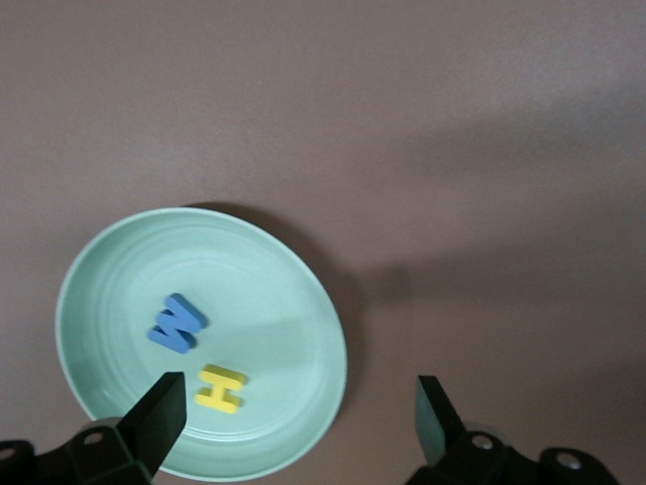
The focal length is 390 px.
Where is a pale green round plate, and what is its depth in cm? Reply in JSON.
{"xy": [282, 292], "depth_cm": 26.3}
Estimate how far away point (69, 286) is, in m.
0.258
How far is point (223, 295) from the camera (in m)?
0.270
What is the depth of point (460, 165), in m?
0.240
